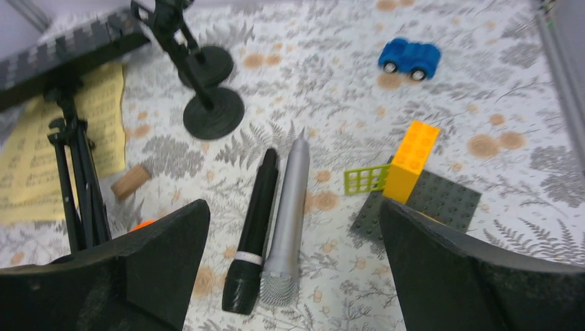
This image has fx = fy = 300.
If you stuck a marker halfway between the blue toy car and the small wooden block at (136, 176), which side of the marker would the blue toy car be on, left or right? right
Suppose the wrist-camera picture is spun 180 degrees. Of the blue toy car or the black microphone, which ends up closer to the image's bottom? the blue toy car
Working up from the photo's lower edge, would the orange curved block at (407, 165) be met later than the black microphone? yes
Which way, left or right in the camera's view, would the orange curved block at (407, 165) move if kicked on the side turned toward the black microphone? right
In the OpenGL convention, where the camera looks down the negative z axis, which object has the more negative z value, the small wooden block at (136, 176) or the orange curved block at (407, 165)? the small wooden block
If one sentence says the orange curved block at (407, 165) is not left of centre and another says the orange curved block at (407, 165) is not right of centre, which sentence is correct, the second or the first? the first
